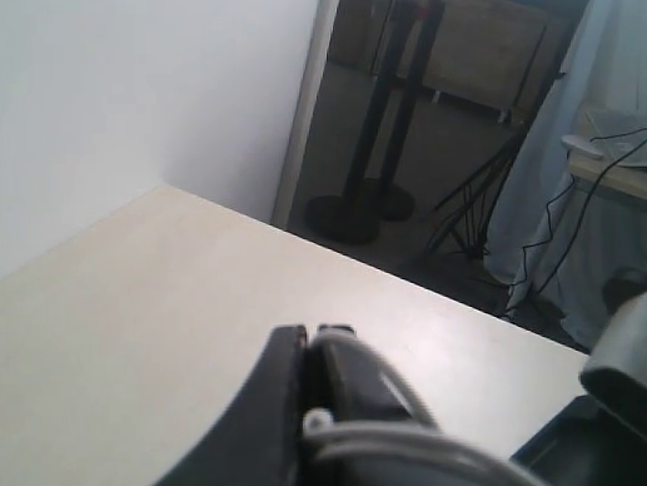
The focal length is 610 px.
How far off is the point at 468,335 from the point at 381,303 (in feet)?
0.382

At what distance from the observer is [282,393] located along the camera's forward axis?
90mm

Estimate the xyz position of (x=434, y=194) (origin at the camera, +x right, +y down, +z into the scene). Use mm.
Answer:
(530, -230, 2939)

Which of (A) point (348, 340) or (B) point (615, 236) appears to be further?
(B) point (615, 236)

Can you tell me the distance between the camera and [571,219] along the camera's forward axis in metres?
1.842

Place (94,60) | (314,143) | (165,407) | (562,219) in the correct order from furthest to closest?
(314,143) > (562,219) > (94,60) > (165,407)

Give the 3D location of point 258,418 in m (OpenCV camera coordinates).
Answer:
(-0.009, 0.023, 0.083)

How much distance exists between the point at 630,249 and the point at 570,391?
4.386ft

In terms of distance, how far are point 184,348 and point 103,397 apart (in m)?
0.101

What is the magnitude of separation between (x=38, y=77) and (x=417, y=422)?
639mm

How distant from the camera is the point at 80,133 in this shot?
71.5 centimetres

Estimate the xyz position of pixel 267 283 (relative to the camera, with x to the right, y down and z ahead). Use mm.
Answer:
(-73, 52, 795)

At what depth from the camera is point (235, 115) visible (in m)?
1.104

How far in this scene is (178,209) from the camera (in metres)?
0.898

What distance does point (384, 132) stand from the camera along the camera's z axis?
295.3 centimetres

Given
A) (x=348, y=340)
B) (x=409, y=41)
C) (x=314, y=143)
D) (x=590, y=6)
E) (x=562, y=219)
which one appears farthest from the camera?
(x=314, y=143)

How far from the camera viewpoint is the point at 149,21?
0.752 m

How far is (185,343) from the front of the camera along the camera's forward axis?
67.1 centimetres

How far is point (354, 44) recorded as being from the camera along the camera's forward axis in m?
3.740

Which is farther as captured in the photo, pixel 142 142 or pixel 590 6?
pixel 590 6

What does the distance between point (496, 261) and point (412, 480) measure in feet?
7.889

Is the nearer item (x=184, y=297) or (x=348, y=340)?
(x=348, y=340)

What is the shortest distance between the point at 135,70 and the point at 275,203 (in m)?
0.793
